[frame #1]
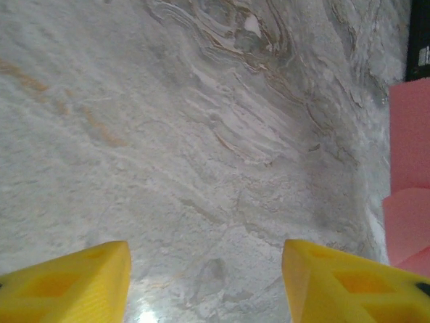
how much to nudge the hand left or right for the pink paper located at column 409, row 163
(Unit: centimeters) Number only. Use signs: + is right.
+19.0
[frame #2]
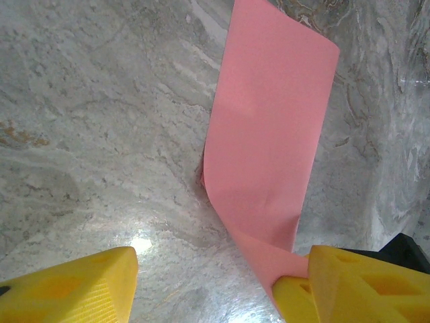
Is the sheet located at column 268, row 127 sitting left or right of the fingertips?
right
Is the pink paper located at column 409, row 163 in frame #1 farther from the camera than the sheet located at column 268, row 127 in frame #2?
Yes
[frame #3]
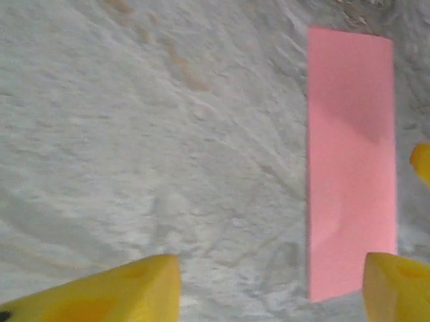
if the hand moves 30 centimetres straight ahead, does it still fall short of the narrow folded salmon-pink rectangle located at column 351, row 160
No
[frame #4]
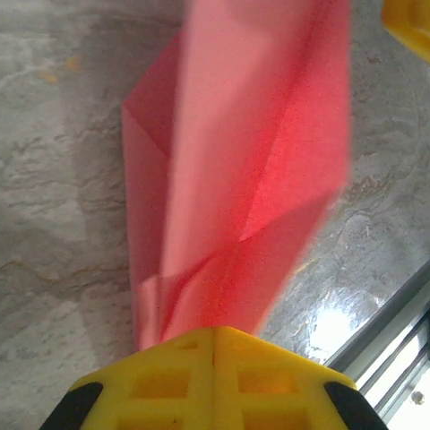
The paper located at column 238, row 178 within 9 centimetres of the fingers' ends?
Yes
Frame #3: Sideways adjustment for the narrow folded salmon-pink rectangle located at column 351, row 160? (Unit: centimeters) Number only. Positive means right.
+6.2
